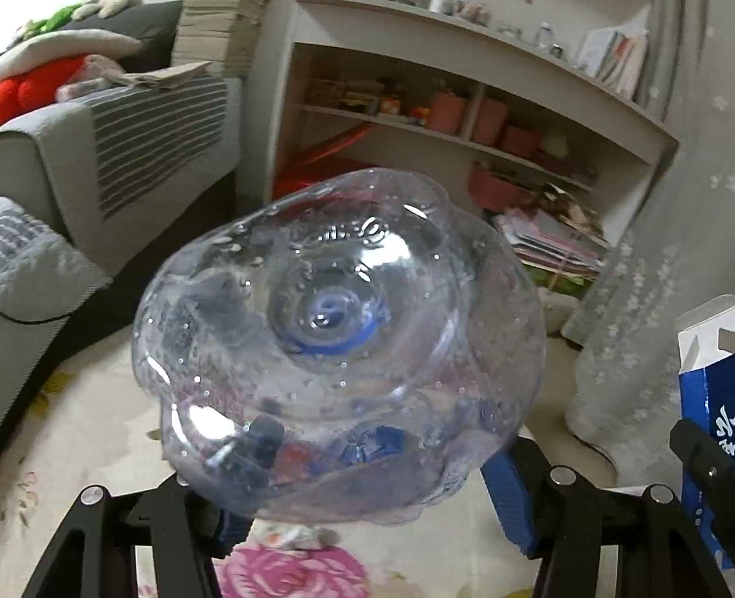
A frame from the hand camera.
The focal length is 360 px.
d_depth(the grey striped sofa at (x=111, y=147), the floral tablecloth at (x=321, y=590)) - 226 mm
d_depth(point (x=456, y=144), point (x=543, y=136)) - 179 mm
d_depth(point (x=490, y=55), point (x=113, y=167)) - 135 mm
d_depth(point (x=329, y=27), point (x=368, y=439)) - 527 mm
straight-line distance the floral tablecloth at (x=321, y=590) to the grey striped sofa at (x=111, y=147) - 665 mm
